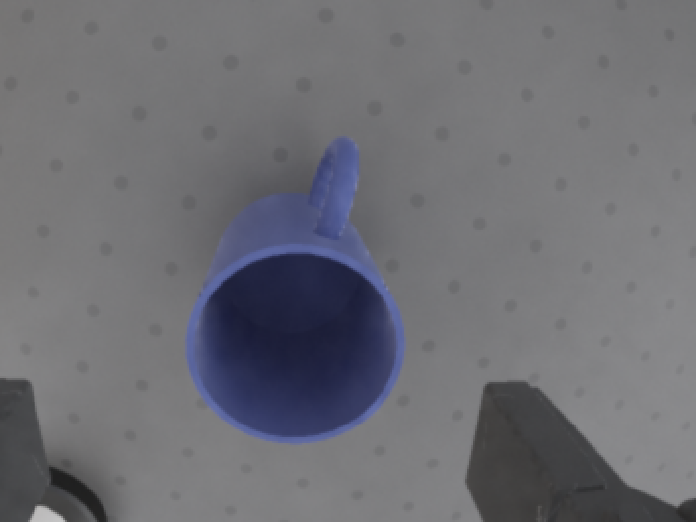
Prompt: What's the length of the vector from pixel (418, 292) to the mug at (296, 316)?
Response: 7.0 centimeters.

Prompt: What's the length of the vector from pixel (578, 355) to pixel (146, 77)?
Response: 30.2 centimeters.

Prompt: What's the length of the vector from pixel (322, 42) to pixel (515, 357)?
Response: 21.3 centimeters.

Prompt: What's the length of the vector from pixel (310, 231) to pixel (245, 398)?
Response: 7.6 centimeters.

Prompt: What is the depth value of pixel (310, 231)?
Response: 21.7 centimeters.

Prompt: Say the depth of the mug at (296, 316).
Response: 31.5 centimeters.

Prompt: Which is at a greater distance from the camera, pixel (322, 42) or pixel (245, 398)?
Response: Pixel (322, 42).

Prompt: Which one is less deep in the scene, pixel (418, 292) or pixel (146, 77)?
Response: Pixel (146, 77).

